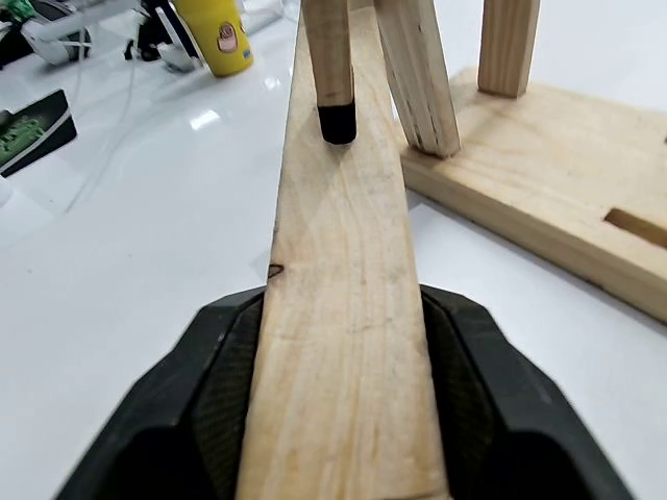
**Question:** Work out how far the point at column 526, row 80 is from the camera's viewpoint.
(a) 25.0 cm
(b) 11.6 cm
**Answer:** a

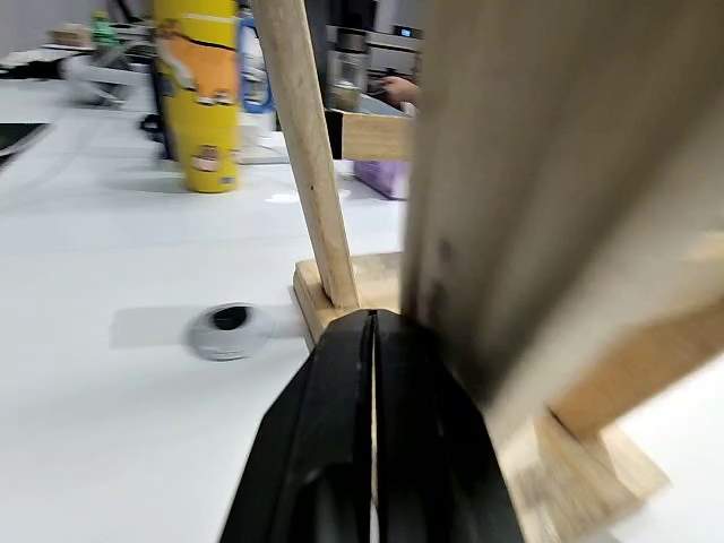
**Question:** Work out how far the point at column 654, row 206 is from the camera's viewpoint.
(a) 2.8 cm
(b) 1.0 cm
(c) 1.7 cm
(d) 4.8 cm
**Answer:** d

